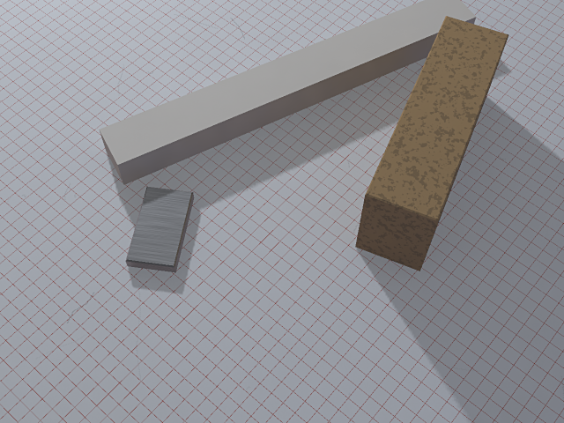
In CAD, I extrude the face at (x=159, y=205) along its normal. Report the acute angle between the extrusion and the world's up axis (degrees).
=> 0°
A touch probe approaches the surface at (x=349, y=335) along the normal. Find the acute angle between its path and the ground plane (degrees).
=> 90°
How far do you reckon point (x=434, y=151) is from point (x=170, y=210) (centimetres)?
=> 16 cm
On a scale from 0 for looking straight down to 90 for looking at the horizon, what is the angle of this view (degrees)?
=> 32°
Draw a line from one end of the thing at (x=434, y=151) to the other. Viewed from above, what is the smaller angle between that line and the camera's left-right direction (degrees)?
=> 66°
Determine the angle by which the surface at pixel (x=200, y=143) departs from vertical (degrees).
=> 0°
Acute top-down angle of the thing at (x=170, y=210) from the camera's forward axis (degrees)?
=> 7°
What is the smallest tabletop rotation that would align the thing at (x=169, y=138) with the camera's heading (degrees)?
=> 61°
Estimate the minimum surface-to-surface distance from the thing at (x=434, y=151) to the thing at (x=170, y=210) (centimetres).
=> 10 cm
